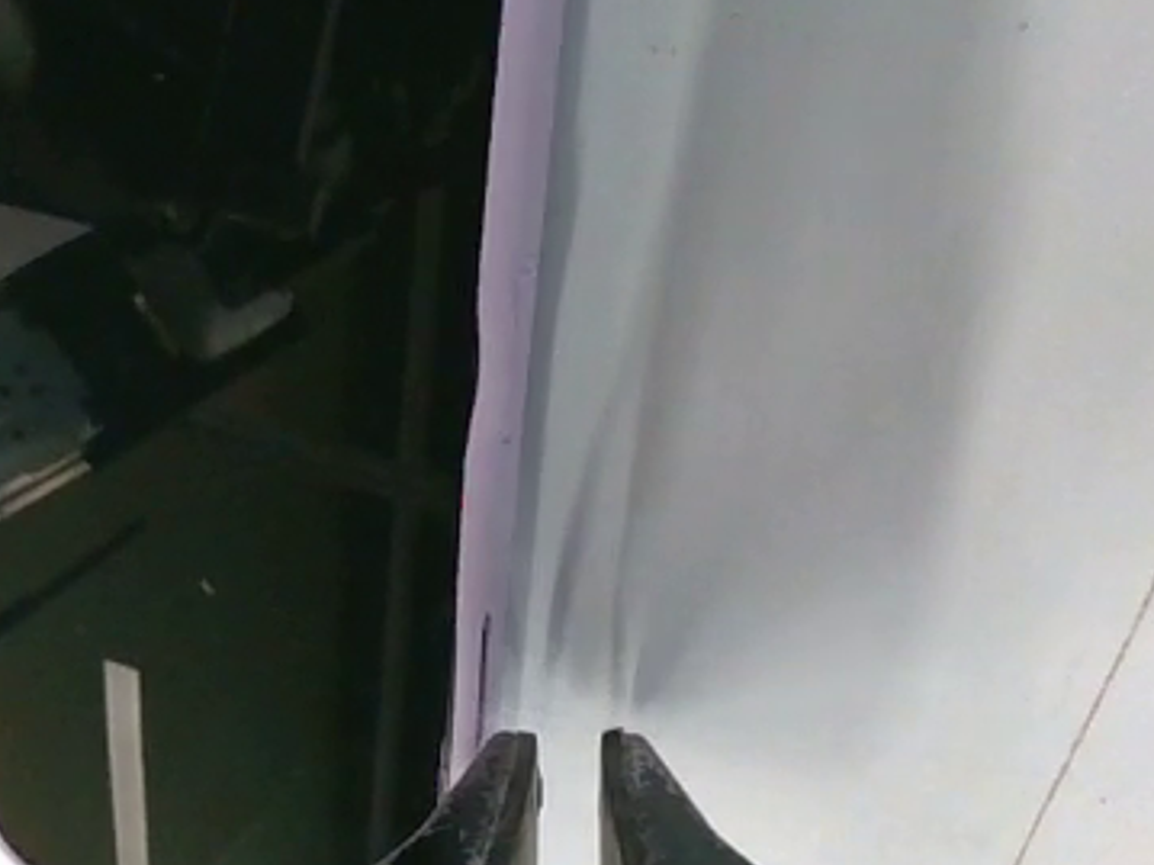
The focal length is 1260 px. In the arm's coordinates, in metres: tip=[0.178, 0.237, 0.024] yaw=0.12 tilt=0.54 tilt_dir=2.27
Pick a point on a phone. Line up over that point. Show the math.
Phone: pixel (210, 98)
Going straight down, the gripper lands at: (584, 676)
Gap right in the picture ≈ -0.035 m
Gap up in the picture ≈ 0.070 m
Picture right, in the arm's axes = (cos(yaw), sin(yaw)) = (cos(0.12), sin(0.12)) = (0.993, 0.120)
Picture up, in the arm's axes = (-sin(yaw), cos(yaw)) = (-0.120, 0.993)
Move = gap right * picture right + gap up * picture up = -0.035 * (0.993, 0.120) + 0.070 * (-0.120, 0.993) = (-0.043, 0.065) m
Goal = tip + move = (0.178, 0.237) + (-0.043, 0.065) = (0.135, 0.302) m
Length of the move = sqrt((-0.043)^2 + 0.065^2) = 0.078 m
Lined up to begin with (within 0.02 m)? 0.078 >= 0.02, so no
